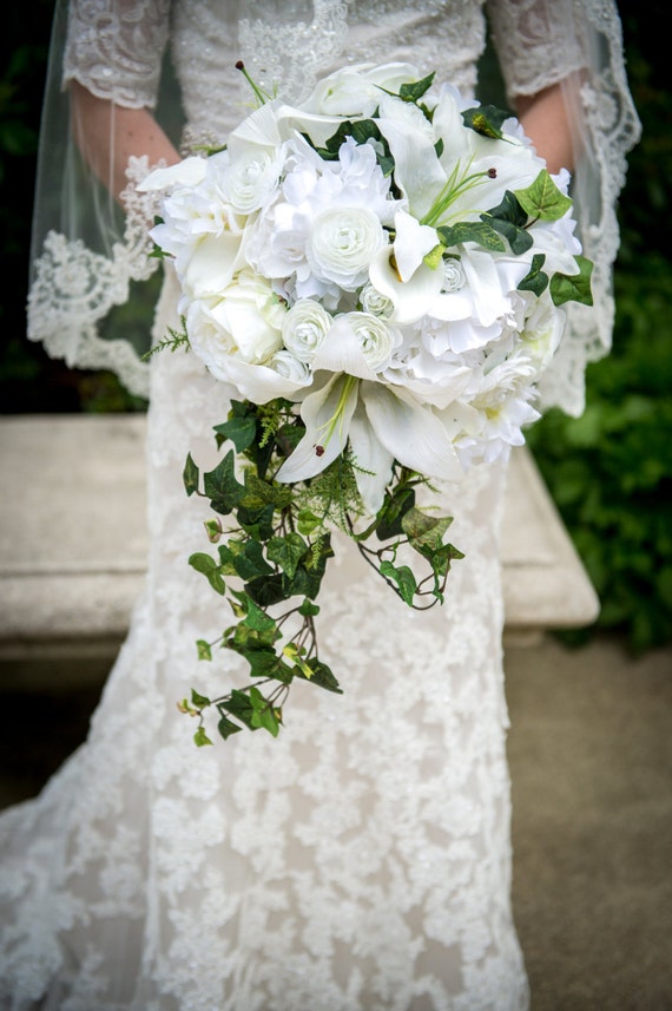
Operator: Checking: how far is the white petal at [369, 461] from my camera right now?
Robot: 1.129 m.
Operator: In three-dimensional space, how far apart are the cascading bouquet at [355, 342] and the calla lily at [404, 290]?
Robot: 0.057 m.
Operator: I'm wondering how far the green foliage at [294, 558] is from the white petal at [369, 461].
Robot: 0.099 m.
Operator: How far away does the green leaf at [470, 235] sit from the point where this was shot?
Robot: 1.072 m.
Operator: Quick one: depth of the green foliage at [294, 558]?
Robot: 1.158 m.
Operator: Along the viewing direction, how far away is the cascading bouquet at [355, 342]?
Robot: 1.053 m.
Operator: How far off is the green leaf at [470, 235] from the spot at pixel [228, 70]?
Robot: 0.364 m.
